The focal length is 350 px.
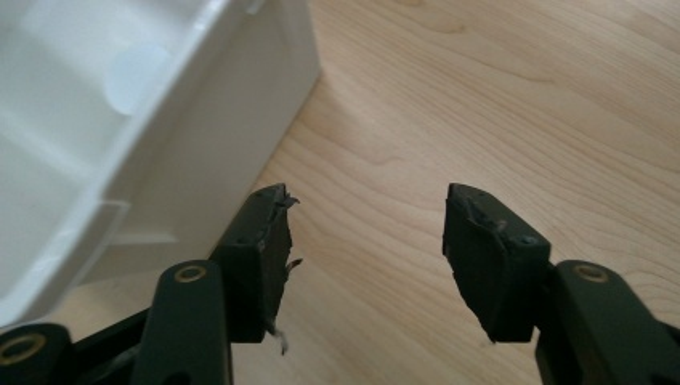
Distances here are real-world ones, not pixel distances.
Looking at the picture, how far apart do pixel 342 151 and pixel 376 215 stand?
4.6cm

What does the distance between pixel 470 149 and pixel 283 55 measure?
4.98 inches

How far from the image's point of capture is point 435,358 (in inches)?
7.97

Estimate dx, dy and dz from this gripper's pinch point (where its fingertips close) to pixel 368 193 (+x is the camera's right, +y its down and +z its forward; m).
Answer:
(0.009, -0.006, 0.106)

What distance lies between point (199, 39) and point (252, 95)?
0.052 metres

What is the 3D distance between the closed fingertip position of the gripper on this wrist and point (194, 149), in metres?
0.074

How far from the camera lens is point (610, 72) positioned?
215 millimetres

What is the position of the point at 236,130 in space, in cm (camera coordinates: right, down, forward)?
(-4.7, -2.8, 15.9)

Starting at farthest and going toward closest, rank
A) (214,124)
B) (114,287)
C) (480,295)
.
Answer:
(114,287) > (214,124) > (480,295)

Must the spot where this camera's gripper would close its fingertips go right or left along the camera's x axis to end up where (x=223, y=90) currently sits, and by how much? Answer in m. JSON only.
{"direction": "left", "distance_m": 0.053}

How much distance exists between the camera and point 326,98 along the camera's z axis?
0.749ft

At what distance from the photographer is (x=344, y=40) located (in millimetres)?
232

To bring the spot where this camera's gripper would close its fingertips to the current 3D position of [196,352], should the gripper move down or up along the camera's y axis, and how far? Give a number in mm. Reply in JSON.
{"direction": "down", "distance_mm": 17}

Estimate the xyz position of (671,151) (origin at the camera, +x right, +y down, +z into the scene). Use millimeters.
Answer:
(197, -24, 206)

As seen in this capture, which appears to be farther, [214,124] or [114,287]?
[114,287]

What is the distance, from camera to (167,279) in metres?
0.066

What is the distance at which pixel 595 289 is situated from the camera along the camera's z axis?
0.205 ft

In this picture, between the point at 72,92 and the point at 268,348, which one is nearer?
the point at 268,348

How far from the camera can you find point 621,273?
200 millimetres

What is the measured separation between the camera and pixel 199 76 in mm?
113

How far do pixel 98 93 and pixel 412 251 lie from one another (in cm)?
23.8

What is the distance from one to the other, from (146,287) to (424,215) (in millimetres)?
182

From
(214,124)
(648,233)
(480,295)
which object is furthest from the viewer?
(648,233)

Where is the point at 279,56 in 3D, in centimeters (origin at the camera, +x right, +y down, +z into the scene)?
(-2.7, -6.2, 15.9)

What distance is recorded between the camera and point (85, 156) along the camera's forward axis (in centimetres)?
23.5

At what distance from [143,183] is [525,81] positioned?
0.220 meters

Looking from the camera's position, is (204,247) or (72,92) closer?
(204,247)
